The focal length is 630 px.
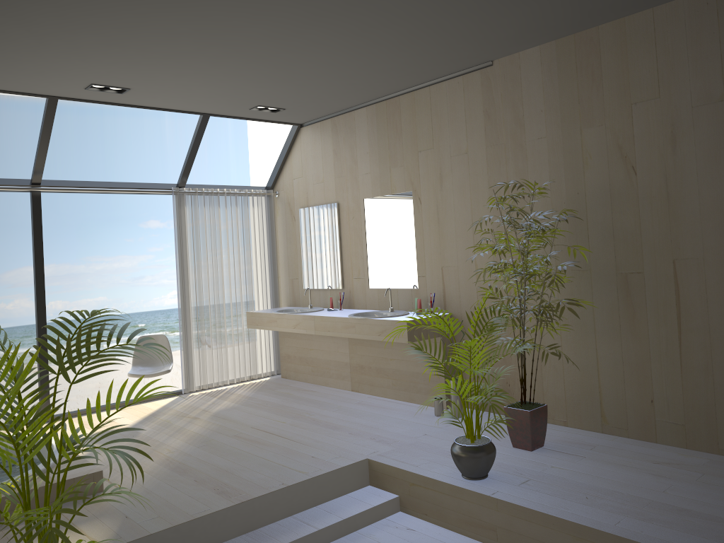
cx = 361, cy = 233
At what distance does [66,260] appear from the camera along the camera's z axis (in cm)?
1515

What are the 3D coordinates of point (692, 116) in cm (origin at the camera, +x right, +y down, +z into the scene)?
(200, -71, 378)

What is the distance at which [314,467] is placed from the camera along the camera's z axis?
154 inches

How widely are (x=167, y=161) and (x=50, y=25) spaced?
43.1 ft

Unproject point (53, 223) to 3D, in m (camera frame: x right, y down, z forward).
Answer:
(-7.42, -0.24, 15.05)

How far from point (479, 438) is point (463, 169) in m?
2.27

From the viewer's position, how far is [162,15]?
3.61 m

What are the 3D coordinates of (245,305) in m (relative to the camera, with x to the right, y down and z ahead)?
(-1.26, 0.78, 6.79)

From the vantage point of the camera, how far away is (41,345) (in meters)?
5.54

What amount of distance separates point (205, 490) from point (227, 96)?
128 inches

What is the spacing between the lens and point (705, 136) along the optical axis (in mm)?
3730

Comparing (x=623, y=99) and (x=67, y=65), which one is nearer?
(x=623, y=99)

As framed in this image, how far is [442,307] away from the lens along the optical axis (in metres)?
5.32

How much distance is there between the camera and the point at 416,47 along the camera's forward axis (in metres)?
4.44

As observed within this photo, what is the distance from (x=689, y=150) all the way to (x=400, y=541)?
284 cm

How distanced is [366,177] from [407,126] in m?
0.69

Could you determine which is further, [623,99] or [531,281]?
[531,281]

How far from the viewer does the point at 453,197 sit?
5.20 m

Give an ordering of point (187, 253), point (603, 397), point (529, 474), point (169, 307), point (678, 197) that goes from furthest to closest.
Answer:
point (169, 307) > point (187, 253) > point (603, 397) > point (678, 197) > point (529, 474)

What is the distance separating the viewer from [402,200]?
5648mm

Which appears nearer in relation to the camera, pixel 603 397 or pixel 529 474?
pixel 529 474

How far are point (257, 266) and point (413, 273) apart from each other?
2079mm

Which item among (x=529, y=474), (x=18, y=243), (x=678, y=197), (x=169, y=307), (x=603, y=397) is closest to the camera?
(x=529, y=474)
